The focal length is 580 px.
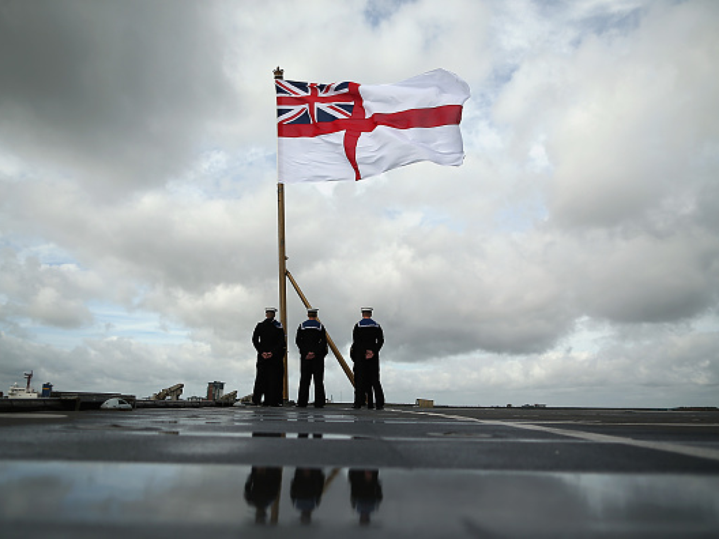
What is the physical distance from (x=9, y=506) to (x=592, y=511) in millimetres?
1086

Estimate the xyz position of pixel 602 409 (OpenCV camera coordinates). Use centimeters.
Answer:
(840, 483, 2017)

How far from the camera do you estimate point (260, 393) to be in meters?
12.2

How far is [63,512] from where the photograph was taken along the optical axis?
1.01m

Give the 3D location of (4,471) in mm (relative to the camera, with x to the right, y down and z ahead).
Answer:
(-891, 507, 1450)

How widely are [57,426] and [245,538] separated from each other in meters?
3.01

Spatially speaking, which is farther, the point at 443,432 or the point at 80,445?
the point at 443,432

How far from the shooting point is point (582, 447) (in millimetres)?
2454

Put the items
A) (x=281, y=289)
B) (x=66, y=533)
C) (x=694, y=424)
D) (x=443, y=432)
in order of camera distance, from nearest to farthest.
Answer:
(x=66, y=533) → (x=443, y=432) → (x=694, y=424) → (x=281, y=289)

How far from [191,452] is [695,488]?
1.56 m

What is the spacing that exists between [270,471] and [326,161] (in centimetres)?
1178

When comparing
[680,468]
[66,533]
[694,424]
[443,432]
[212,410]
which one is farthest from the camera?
[212,410]

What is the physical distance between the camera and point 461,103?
1326 cm

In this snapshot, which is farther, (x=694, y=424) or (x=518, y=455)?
(x=694, y=424)

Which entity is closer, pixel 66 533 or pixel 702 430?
pixel 66 533

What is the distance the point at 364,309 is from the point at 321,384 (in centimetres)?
206

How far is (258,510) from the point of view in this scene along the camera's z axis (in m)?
1.07

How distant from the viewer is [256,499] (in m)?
1.17

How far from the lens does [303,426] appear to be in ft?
13.4

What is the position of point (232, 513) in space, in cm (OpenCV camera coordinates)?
(-23, 44, 104)

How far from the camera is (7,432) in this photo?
274 cm

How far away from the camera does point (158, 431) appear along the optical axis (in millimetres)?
3137

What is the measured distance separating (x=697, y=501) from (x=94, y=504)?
122 cm
